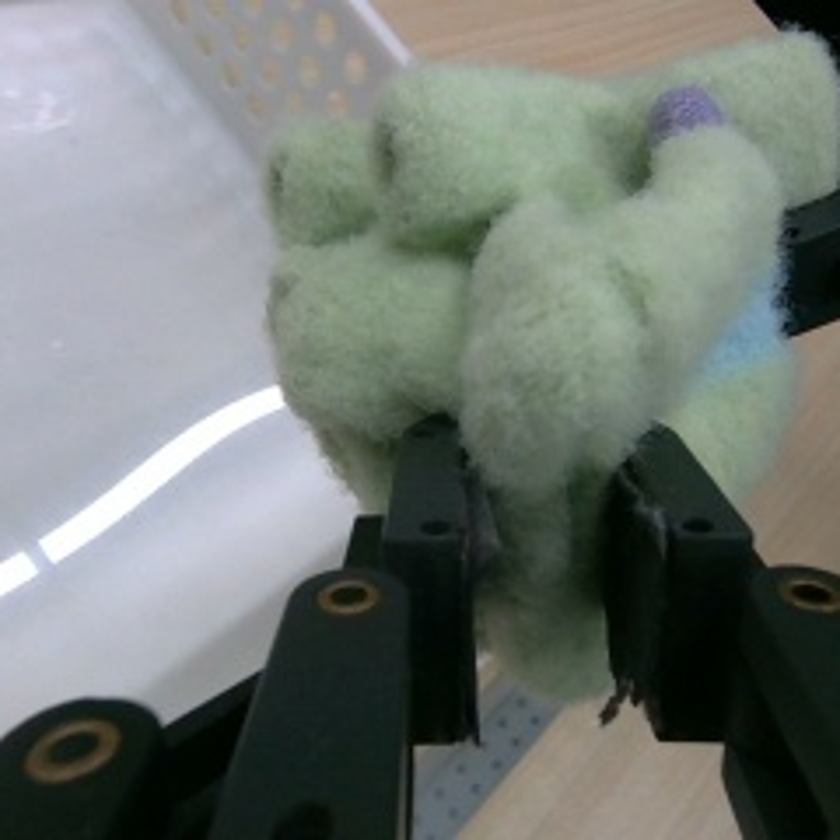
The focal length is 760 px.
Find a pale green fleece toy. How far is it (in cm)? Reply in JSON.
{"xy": [530, 257], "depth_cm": 8.2}
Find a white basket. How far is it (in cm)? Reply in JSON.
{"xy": [43, 505], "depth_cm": 20.4}
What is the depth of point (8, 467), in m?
0.204
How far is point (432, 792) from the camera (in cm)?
21.6
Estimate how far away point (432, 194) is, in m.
0.089
